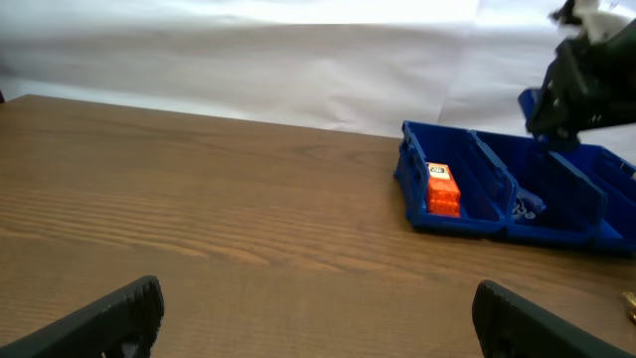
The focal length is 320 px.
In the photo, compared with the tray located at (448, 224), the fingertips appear lower.
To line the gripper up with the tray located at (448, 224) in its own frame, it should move 142 mm right and 137 mm down.
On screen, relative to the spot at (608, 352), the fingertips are higher.
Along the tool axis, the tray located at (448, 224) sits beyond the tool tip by 247 mm.
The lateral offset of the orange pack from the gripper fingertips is 144 mm right.
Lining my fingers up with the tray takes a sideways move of 142 mm right.
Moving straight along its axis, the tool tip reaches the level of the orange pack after 287 mm.
